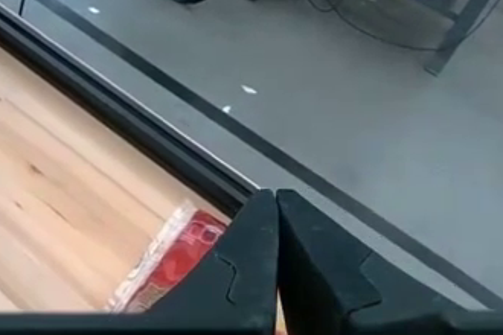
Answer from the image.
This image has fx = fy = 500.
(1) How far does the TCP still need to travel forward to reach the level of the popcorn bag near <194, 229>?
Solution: roughly 17.7 cm
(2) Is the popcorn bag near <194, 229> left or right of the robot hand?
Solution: left
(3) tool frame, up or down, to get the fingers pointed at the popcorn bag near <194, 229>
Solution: down
